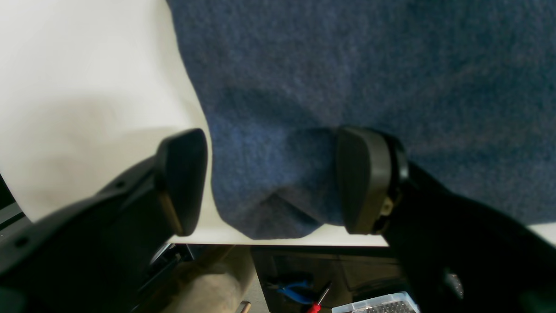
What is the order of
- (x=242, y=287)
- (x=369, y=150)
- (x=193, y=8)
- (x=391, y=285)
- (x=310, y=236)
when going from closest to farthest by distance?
1. (x=369, y=150)
2. (x=193, y=8)
3. (x=310, y=236)
4. (x=391, y=285)
5. (x=242, y=287)

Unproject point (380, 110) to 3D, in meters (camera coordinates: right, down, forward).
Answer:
(0.046, -0.021, 0.112)

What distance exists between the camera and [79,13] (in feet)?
0.499

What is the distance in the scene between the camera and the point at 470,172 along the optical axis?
0.107 m

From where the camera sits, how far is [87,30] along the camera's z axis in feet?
0.509

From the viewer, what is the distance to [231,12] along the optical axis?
0.102m

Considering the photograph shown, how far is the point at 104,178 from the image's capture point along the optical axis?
0.700ft

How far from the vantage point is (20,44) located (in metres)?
0.175

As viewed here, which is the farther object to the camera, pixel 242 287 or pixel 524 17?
pixel 242 287

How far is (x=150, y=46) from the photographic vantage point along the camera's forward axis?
144 mm

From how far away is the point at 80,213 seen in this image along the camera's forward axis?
6.1 cm

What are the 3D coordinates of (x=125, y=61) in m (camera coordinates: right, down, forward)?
(-0.095, -0.059, 0.155)

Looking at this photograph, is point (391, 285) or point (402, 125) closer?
point (402, 125)

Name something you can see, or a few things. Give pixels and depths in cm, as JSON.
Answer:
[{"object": "red screwdriver", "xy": [314, 308], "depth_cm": 46.6}]

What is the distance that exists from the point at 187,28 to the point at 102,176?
170mm

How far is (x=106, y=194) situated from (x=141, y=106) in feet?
0.372

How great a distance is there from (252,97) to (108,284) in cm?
8.7
